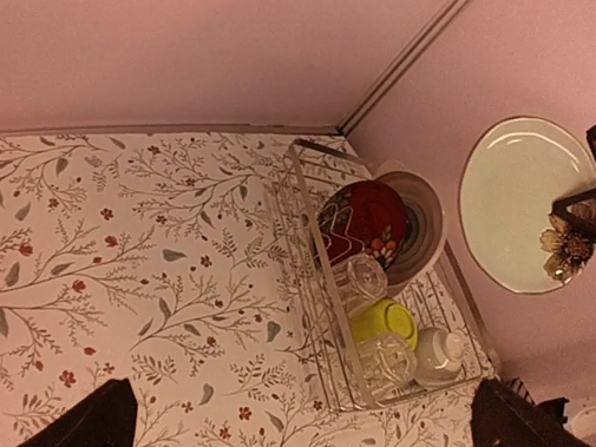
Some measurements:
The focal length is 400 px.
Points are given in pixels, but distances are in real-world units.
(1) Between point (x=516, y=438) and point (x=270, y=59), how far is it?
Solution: 65.8 centimetres
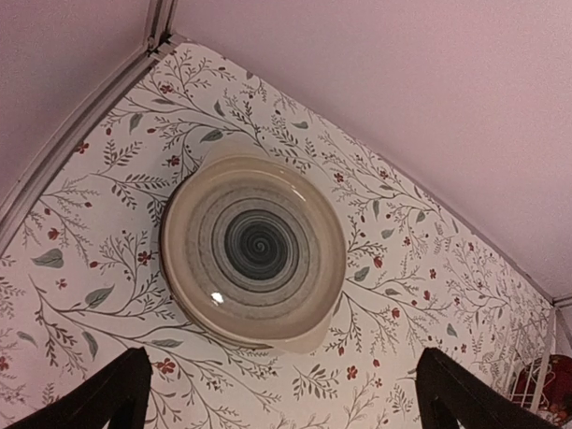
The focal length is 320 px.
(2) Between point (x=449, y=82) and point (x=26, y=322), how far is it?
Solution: 55.3 centimetres
